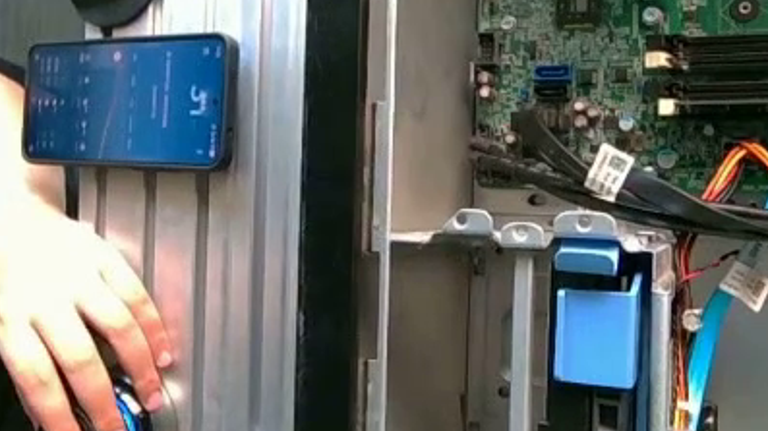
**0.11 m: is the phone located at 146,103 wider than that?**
nope

